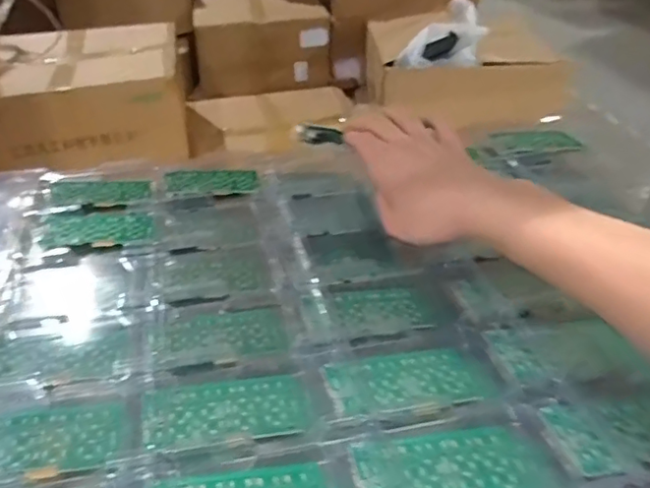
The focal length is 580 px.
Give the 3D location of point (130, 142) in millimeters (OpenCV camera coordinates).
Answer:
(-508, -266, 1485)

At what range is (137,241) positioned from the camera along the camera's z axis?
490 millimetres

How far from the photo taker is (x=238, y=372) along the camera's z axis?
0.380 meters

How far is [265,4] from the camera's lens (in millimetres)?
2391

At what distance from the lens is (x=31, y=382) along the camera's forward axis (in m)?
0.364

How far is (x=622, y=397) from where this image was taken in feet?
1.182

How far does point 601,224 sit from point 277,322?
0.727 ft

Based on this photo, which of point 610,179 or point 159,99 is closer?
point 610,179

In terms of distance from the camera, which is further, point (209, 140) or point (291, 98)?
point (291, 98)

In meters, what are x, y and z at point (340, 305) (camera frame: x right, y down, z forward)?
(0.011, 0.046, 0.430)

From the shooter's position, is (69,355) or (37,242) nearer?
(69,355)

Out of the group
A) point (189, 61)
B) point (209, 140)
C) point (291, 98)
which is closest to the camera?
point (209, 140)

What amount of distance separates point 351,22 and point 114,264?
206.0cm

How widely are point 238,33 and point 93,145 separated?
0.938 meters

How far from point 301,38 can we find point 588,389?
2.041 m

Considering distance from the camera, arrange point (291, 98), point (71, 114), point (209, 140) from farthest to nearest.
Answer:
point (291, 98) > point (209, 140) > point (71, 114)

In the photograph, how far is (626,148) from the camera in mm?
607

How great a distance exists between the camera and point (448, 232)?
39.4 cm

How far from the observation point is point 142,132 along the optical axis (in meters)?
1.484

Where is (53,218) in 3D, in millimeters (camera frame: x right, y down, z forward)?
(-241, -22, 502)

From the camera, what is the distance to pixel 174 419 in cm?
34.0

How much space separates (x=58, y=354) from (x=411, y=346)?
0.242 metres

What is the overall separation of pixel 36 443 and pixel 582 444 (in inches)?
12.25
